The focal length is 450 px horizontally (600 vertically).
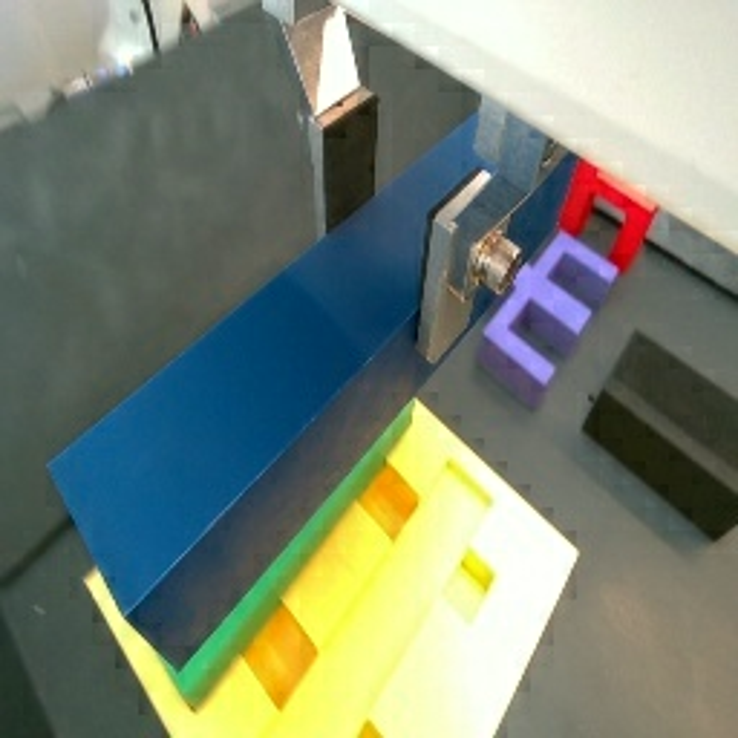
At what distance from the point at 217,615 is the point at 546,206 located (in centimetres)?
17.7

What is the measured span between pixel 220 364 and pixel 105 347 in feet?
0.949

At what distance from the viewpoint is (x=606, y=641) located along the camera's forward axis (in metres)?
0.325

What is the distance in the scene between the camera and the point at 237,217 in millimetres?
430

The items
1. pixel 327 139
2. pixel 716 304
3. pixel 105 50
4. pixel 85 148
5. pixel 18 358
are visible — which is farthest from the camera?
pixel 105 50

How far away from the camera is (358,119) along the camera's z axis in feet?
0.486

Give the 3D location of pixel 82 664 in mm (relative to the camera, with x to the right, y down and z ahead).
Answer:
(-193, 152, 310)

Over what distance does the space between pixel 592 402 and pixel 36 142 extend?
19.50 inches

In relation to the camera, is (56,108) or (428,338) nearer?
(428,338)

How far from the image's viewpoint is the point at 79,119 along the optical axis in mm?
354

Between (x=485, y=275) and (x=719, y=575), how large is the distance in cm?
36.3

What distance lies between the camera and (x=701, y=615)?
33.5 centimetres

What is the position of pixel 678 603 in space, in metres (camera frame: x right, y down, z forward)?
(0.241, 0.132, 0.338)

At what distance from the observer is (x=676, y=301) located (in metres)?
0.486

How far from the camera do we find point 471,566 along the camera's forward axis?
310mm

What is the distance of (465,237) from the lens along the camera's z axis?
0.119 m

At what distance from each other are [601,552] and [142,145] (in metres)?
0.454

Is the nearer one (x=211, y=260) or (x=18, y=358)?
(x=18, y=358)

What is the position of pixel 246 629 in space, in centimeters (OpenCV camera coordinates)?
(-6.6, 11.1, 25.9)

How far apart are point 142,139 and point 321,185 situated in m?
0.303

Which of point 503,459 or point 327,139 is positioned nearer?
point 327,139

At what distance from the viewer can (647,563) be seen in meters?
0.352

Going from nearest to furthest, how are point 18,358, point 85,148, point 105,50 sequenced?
1. point 18,358
2. point 85,148
3. point 105,50
